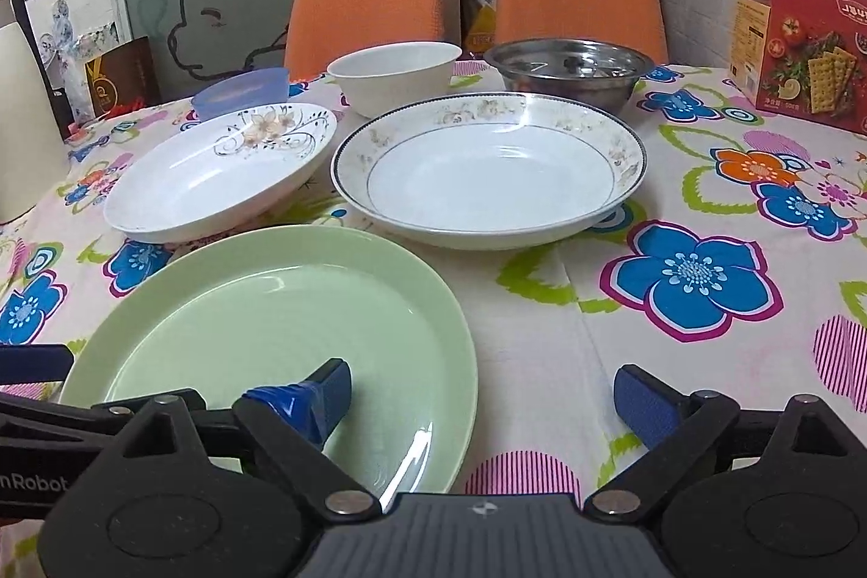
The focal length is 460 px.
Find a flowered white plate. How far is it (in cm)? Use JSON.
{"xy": [478, 171], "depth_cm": 29.4}
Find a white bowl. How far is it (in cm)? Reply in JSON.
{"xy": [386, 77], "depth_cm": 32.1}
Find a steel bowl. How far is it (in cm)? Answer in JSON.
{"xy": [535, 58], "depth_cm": 39.9}
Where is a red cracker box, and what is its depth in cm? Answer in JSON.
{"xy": [820, 50], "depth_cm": 33.3}
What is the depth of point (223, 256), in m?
0.206
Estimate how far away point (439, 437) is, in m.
0.143
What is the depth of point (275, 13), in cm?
128.8
